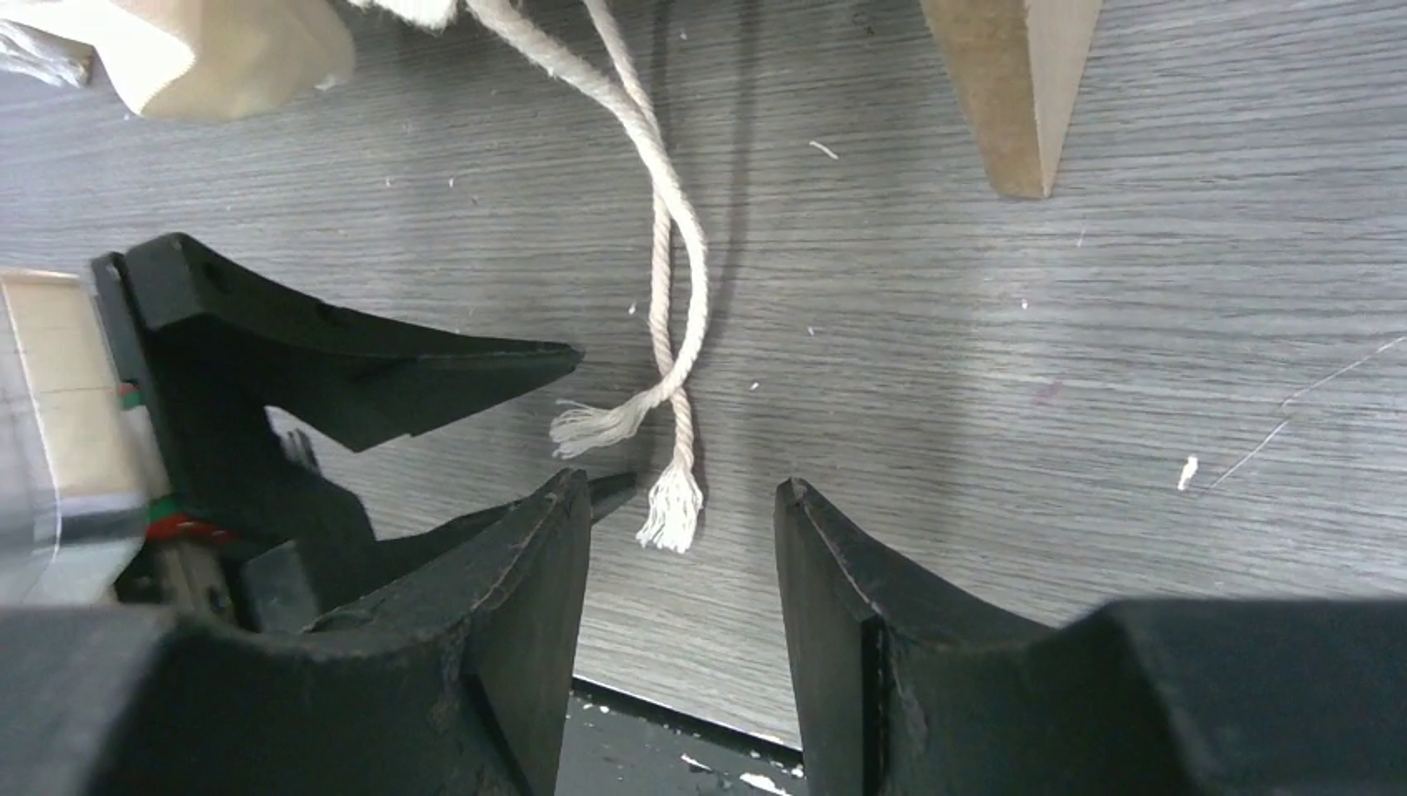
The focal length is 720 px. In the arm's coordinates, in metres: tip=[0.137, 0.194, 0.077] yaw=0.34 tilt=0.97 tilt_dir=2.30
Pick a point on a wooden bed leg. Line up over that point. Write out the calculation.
Wooden bed leg: pixel (1012, 42)
Spot straight below the gripper: (797, 467)
Gap right in the image ≈ 0.066 m
Gap up in the image ≈ 0.066 m
Image right, in the arm's axes = (cos(yaw), sin(yaw)) = (cos(0.34), sin(0.34)) = (0.943, 0.333)
Image up, in the arm's axes = (-sin(yaw), cos(yaw)) = (-0.333, 0.943)
Move = gap right · image right + gap up · image up = 0.066 · (0.943, 0.333) + 0.066 · (-0.333, 0.943) = (0.040, 0.084) m
New position = tip + move = (0.137, 0.194) + (0.040, 0.084) = (0.177, 0.278) m
Length of the move = √(0.040² + 0.084²) = 0.093 m
Lined up to begin with (within 0.02 m)? 0.093 ≥ 0.02, so no
